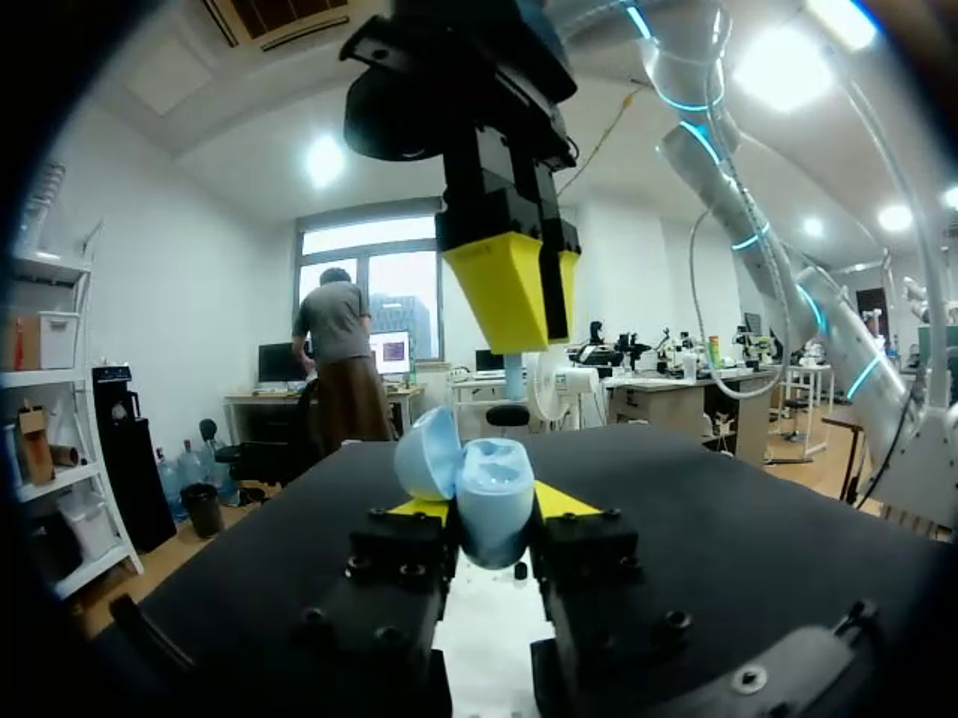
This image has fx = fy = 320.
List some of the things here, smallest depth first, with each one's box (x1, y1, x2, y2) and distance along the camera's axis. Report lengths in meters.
1. white fan: [527, 346, 599, 422]; 1.232 m
2. white desk: [225, 384, 425, 443]; 1.911 m
3. black office chair: [485, 404, 530, 437]; 2.048 m
4. computer monitor: [257, 343, 307, 383]; 2.229 m
5. computer monitor: [370, 331, 412, 375]; 2.365 m
6. computer monitor: [744, 313, 762, 335]; 2.531 m
7. computer monitor: [475, 350, 504, 371]; 2.564 m

